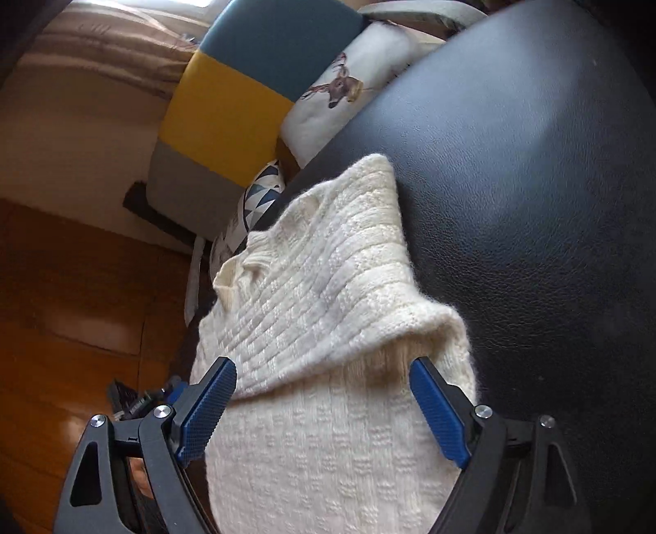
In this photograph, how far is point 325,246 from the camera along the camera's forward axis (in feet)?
0.67

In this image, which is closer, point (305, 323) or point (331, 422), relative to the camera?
point (331, 422)

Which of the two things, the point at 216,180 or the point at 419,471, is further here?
the point at 216,180

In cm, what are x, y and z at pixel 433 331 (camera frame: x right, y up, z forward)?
(5.6, -3.4, 12.3)

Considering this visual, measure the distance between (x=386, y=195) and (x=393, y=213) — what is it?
15mm

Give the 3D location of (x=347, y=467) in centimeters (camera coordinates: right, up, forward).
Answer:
(1.4, -13.0, 12.7)

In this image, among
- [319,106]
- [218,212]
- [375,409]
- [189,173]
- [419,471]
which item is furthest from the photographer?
[218,212]

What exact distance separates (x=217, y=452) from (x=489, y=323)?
1.261 feet

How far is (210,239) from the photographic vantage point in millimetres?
1128

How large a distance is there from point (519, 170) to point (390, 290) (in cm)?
11.3

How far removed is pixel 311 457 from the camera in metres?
0.15

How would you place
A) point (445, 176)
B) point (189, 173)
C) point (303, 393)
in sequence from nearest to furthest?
point (445, 176)
point (303, 393)
point (189, 173)

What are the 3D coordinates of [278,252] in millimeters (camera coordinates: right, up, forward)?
(-57, 17, 291)

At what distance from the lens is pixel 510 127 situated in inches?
4.69

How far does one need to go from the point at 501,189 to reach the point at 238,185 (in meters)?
0.95

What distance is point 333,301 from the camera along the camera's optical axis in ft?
0.58

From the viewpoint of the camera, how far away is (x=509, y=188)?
4.60 inches

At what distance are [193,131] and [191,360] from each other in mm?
771

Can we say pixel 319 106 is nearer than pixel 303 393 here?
No

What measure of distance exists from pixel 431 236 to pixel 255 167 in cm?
85.2

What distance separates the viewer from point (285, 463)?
17.2 centimetres

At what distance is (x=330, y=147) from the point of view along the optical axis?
0.969 ft

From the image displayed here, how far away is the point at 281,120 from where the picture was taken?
2.375 feet
